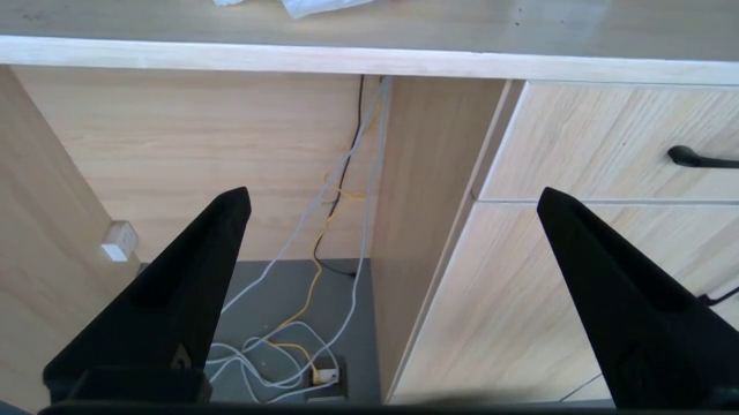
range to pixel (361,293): 44.8 inches.
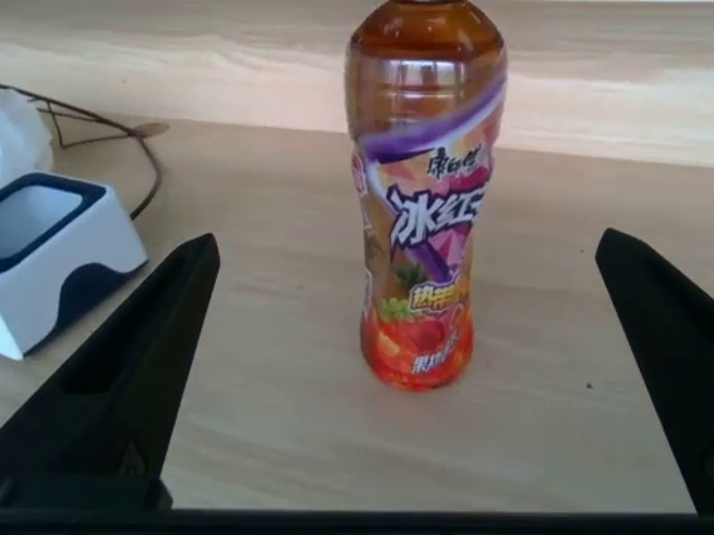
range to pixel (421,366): 9.9 inches.
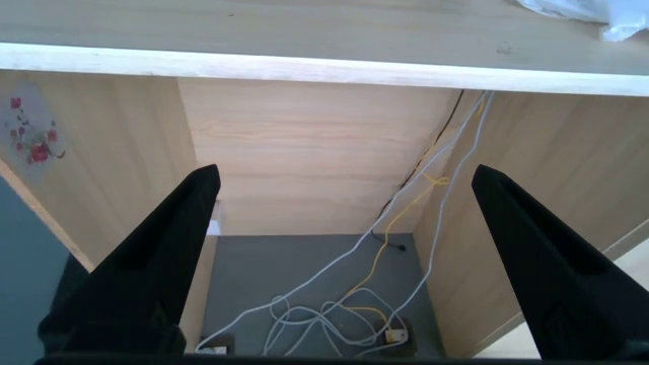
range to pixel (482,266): 32.9 inches.
